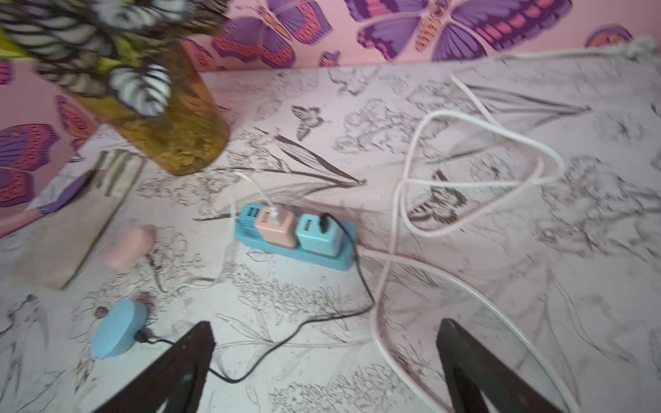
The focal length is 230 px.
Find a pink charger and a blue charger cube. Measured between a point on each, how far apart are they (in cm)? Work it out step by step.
Pink charger: at (277, 228), depth ≈ 24.3 cm
Blue charger cube: at (317, 234), depth ≈ 23.0 cm
Gap across the image ≈ 4.3 cm
Depth gap = 24.3 - 23.0 = 1.3 cm
Distance = sqrt(gap across the image^2 + depth gap^2) = sqrt(4.3^2 + 1.3^2) = 4.5 cm
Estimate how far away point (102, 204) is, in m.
0.41
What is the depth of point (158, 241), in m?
0.36
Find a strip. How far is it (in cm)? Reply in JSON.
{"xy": [250, 240], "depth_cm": 29.5}
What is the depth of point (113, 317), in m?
0.28
